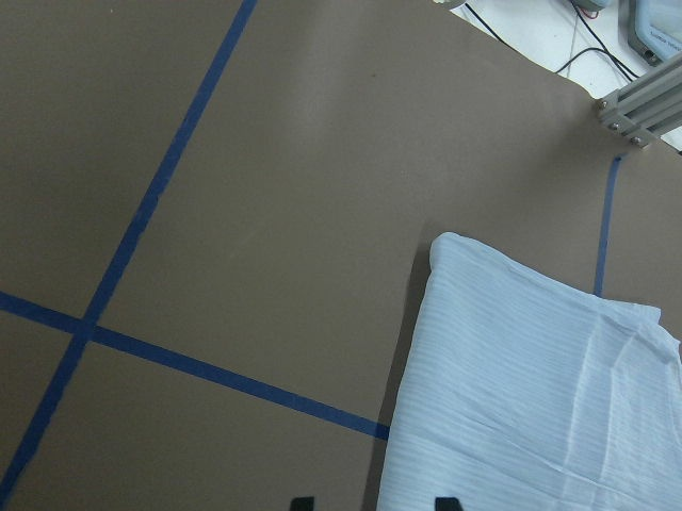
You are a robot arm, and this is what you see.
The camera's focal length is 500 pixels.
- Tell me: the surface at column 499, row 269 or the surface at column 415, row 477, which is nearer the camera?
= surface at column 415, row 477
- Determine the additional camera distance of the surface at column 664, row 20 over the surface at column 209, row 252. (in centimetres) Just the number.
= 41.3
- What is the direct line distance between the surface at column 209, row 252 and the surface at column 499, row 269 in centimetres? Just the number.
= 24.9
